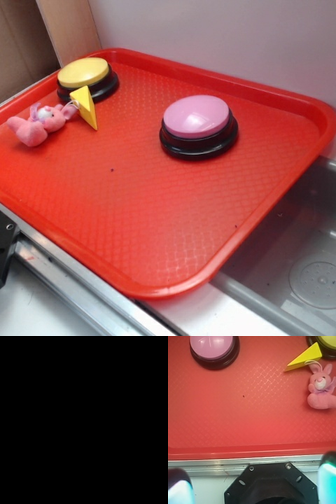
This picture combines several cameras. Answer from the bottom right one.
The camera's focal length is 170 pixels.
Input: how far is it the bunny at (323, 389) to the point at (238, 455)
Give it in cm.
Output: 18.1 centimeters
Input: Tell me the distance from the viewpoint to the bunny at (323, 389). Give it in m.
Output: 0.264 meters
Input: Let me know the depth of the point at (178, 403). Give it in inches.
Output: 11.8 inches
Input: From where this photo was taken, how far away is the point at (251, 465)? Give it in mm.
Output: 283 millimeters
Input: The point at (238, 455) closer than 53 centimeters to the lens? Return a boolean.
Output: True
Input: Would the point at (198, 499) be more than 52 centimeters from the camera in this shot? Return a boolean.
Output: False
